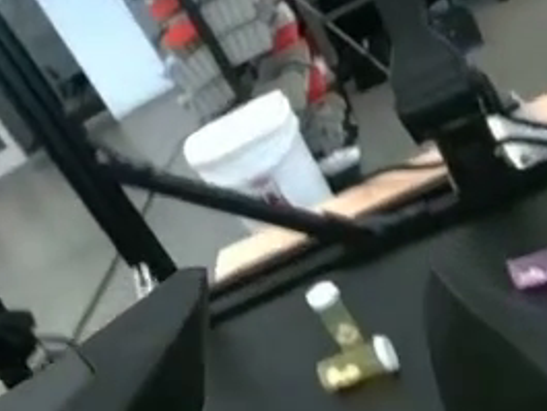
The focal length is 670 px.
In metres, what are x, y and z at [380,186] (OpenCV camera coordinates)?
(0.130, -0.024, 0.820)

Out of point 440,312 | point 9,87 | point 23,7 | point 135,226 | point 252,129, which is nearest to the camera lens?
point 440,312

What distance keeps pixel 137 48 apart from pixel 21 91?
14.256ft

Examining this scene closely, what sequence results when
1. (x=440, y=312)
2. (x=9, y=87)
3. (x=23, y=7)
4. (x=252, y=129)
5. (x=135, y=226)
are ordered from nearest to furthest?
(x=440, y=312) → (x=9, y=87) → (x=135, y=226) → (x=252, y=129) → (x=23, y=7)

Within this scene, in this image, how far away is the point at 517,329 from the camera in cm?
8.1

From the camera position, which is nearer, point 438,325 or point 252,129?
point 438,325

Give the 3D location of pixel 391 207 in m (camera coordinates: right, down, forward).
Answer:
(0.130, 0.001, 0.749)

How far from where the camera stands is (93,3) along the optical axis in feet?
15.343

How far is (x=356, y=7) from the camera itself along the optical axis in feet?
12.265

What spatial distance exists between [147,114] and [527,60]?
107.71 inches

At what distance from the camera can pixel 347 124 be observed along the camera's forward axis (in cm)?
324.4

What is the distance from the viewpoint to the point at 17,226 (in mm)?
5114

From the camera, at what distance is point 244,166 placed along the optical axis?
2473 millimetres

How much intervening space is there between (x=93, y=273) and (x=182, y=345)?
3.806 meters

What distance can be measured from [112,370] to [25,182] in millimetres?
5276

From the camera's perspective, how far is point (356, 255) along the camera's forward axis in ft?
2.346

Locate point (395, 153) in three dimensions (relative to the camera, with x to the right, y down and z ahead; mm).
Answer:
(549, -238, 3053)

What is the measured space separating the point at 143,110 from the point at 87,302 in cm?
193.1

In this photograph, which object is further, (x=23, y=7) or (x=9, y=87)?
(x=23, y=7)

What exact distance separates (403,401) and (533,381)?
1.522 ft

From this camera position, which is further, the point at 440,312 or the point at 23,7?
the point at 23,7

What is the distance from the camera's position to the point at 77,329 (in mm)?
3216

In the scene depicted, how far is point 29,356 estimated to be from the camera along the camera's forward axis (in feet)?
2.711
